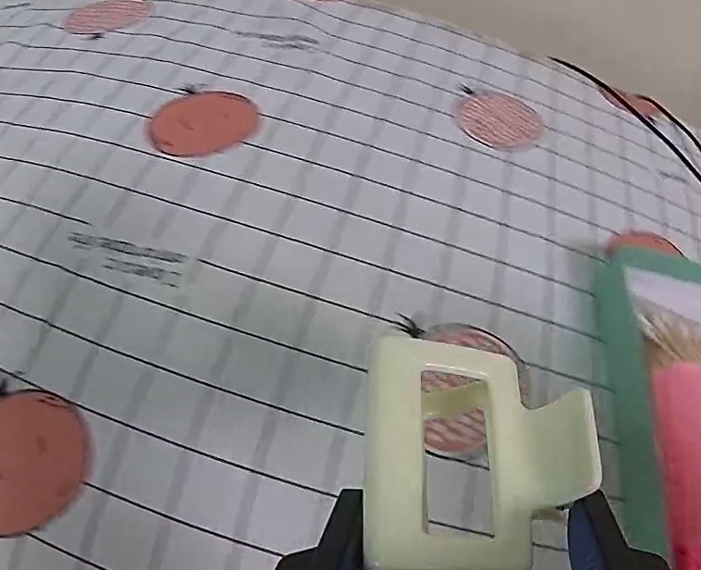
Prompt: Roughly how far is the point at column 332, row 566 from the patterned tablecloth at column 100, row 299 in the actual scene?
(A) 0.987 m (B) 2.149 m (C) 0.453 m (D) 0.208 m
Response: D

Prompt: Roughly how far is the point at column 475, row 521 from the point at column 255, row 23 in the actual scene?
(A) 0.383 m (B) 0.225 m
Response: A

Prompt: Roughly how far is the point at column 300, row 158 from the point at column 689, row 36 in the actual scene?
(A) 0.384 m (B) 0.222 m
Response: A

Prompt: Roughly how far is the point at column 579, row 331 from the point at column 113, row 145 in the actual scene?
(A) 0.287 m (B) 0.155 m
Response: A

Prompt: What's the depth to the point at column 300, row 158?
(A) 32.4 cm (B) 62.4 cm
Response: A

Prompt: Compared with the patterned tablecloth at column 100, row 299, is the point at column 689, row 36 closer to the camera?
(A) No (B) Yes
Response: A

